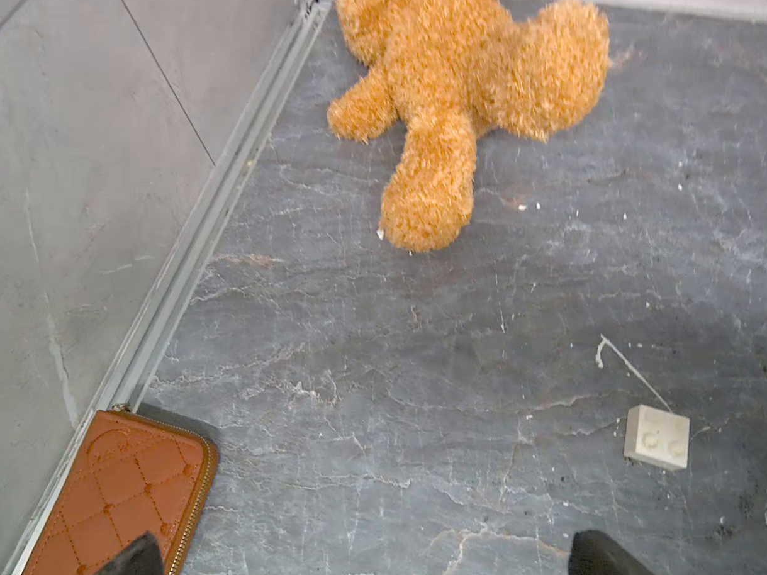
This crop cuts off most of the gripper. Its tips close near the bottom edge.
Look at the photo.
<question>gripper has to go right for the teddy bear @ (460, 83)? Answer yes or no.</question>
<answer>Yes</answer>
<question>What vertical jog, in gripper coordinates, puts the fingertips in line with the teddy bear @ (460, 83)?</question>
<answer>Move the gripper 0.099 m up.</answer>
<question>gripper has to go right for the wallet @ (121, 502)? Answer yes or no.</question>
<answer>No</answer>
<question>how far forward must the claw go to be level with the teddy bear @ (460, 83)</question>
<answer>I'd say 0.335 m.</answer>
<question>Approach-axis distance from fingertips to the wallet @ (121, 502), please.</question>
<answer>Roughly 0.146 m.</answer>
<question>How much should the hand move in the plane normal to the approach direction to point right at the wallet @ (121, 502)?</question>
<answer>The gripper should go 0.172 m left and 0.143 m down.</answer>
